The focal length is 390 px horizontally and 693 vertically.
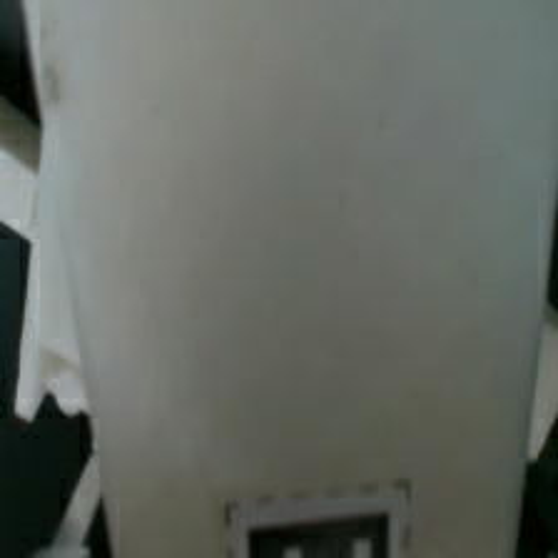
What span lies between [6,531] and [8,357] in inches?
3.10

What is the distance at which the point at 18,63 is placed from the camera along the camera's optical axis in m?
0.200

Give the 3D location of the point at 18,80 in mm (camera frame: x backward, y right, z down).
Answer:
(-202, -136, -56)

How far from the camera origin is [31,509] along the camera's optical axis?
0.849ft

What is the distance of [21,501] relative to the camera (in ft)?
0.843

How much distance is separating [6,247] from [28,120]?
0.045 meters

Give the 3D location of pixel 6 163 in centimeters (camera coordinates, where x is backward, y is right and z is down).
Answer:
(-18.6, -13.0, -3.0)

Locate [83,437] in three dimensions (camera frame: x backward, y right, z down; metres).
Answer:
(-0.248, -0.125, 0.057)

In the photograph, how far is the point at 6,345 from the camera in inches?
9.07

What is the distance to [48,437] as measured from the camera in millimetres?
247

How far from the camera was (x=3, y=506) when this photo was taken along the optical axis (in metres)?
0.257

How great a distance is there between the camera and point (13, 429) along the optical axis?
24.4cm

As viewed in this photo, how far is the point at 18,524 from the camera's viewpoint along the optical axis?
26.1 cm

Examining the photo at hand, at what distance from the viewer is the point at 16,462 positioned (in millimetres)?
250
